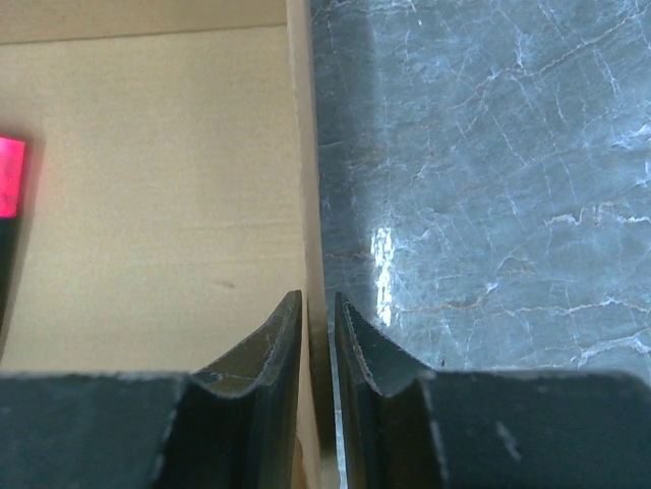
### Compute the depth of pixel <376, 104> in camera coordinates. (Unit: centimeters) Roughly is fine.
The camera is 17 centimeters from pixel <376, 104>.

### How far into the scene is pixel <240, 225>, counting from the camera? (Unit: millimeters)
Somewhere near 171 millimeters.

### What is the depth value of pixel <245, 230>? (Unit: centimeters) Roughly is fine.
Depth: 17 centimeters.

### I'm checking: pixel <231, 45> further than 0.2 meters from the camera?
no

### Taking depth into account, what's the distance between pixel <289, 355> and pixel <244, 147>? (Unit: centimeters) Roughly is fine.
Looks like 10 centimeters.

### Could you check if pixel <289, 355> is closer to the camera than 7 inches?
yes

